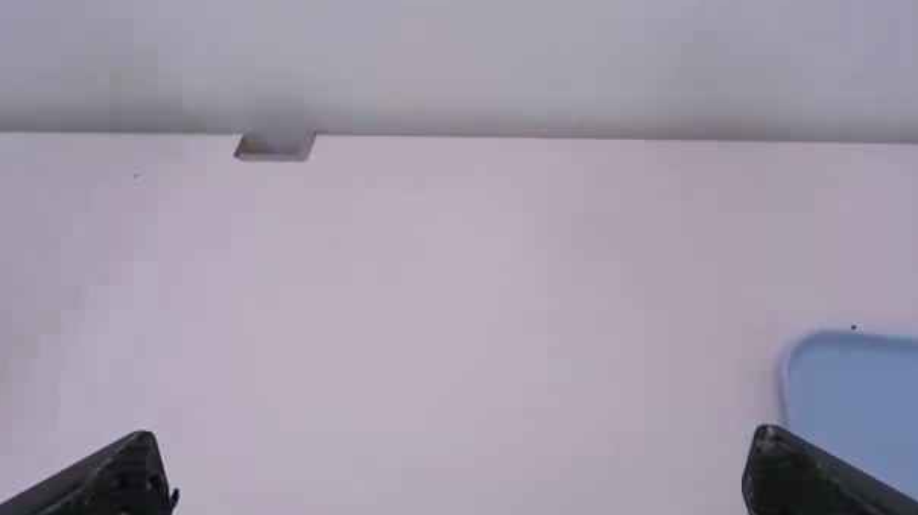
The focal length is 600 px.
(1) How far are the pincers' tips from the blue tray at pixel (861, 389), in cm? Round it.
Solution: 32
